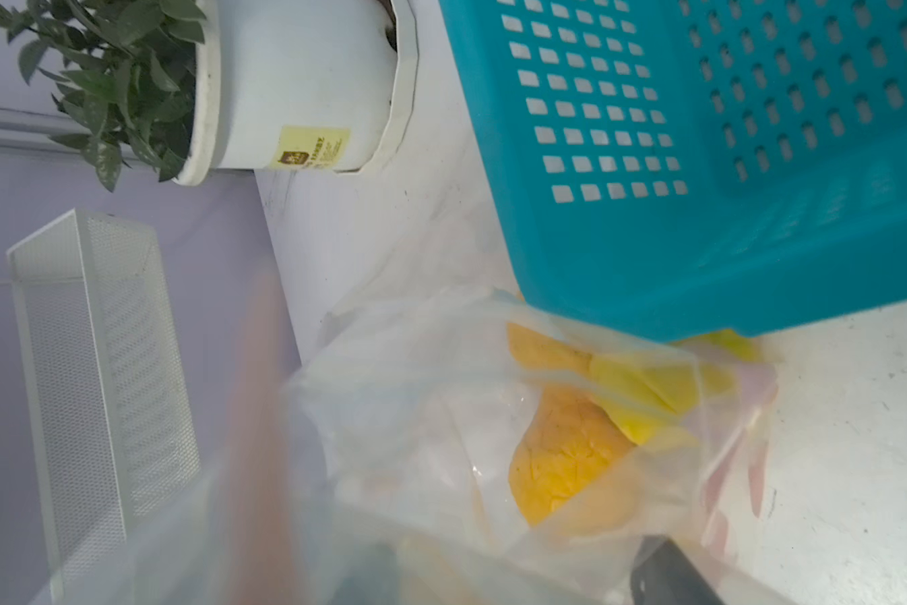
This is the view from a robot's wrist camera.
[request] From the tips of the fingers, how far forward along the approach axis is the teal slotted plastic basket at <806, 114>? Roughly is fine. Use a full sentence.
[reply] In the pointing direction, the distance still to close between the jaws and the teal slotted plastic basket at <806, 114> is 0.13 meters.
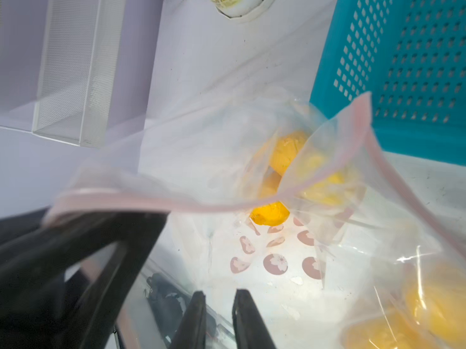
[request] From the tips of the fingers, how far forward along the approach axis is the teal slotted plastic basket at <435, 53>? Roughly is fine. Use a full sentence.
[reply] In the pointing direction, the distance still to close between the jaws and the teal slotted plastic basket at <435, 53> is 0.22 meters.
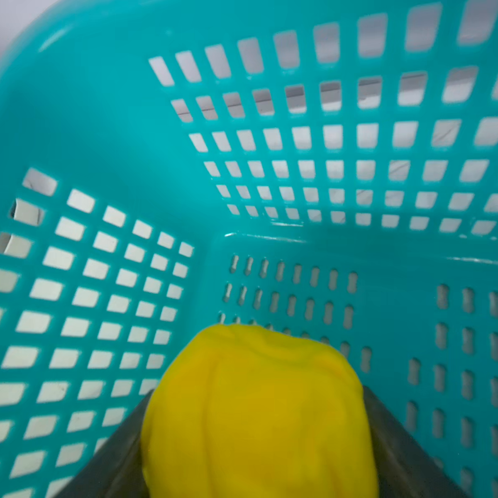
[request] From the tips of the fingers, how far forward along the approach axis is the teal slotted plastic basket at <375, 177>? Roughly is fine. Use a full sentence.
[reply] In the pointing direction, the distance still to close between the jaws and the teal slotted plastic basket at <375, 177> is 0.04 meters.
